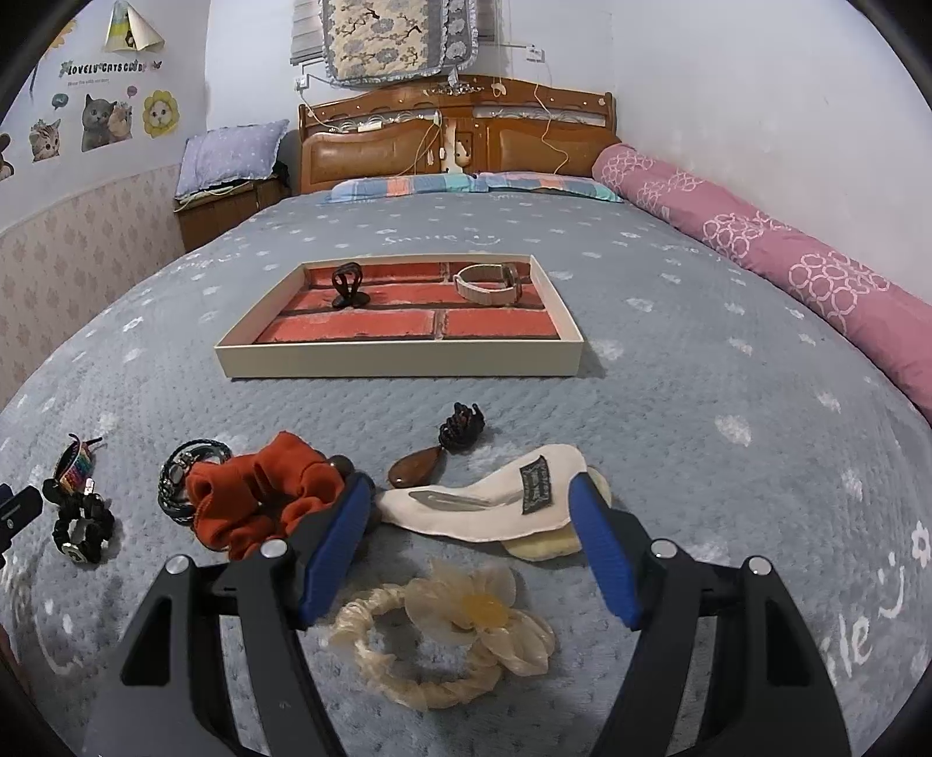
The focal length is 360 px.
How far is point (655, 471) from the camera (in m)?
0.209
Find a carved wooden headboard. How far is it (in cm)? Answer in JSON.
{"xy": [393, 130], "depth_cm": 152.5}
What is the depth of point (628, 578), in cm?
6.6
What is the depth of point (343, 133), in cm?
152.8
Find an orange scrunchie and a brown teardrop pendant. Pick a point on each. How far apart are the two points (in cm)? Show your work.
Orange scrunchie: at (289, 471), depth ~ 15.3 cm
Brown teardrop pendant: at (415, 469), depth ~ 20.9 cm
Gap across the image ~ 5.5 cm
Depth gap = 20.9 - 15.3 = 5.6 cm
Straight-line distance = sqrt(gap across the image**2 + depth gap**2) = sqrt(5.5**2 + 5.6**2) = 7.8 cm
